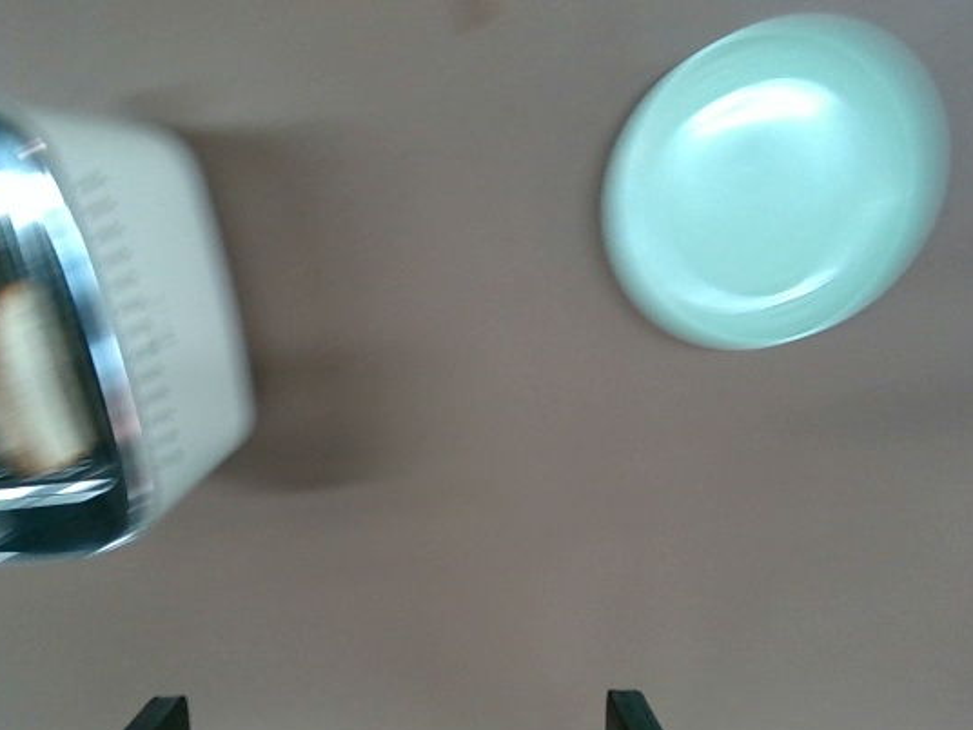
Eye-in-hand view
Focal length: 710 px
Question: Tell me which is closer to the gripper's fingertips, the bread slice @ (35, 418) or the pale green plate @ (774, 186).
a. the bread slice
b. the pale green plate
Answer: a. the bread slice

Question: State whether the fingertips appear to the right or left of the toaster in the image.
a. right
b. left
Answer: a. right

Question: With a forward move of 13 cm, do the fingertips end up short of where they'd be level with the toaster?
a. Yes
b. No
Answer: a. Yes

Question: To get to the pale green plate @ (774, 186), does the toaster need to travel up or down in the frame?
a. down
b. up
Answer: b. up

